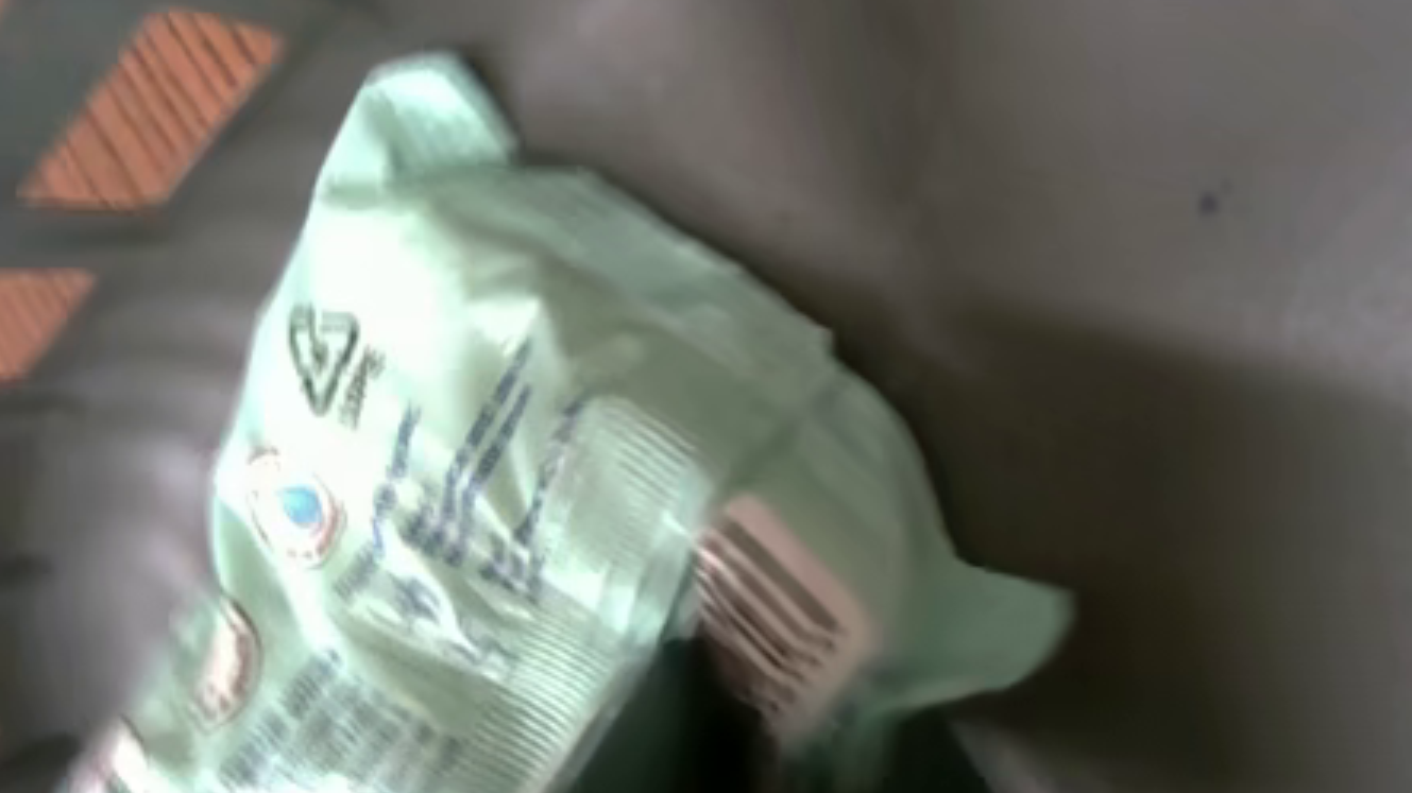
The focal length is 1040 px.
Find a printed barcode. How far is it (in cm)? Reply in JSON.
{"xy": [785, 622], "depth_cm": 7.9}
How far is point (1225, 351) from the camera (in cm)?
8.5
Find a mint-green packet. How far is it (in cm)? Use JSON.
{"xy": [565, 463], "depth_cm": 8.7}
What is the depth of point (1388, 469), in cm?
8.2
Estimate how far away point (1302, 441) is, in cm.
8.4
